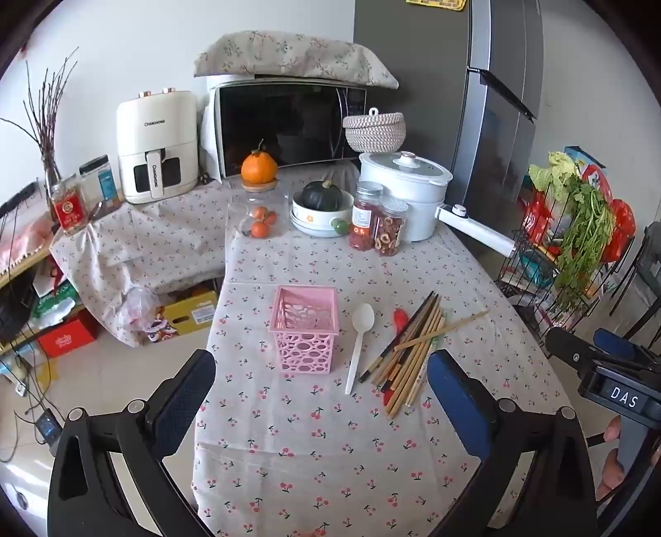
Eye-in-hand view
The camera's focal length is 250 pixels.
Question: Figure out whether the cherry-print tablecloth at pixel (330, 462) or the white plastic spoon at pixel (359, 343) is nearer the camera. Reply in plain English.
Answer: Of the white plastic spoon at pixel (359, 343) and the cherry-print tablecloth at pixel (330, 462), the one in front from the camera's view is the cherry-print tablecloth.

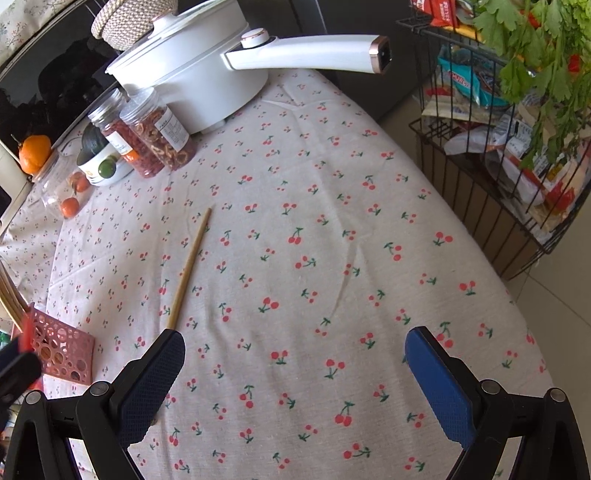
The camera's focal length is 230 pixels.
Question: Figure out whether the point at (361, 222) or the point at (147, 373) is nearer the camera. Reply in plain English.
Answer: Of the point at (147, 373) and the point at (361, 222), the one in front from the camera's view is the point at (147, 373).

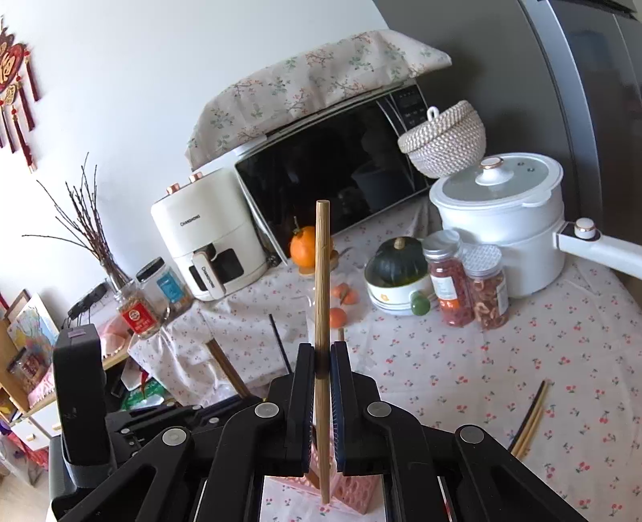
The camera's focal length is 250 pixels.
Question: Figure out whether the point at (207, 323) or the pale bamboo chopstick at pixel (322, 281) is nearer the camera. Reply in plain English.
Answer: Of the pale bamboo chopstick at pixel (322, 281) and the point at (207, 323), the one in front from the camera's view is the pale bamboo chopstick at pixel (322, 281).

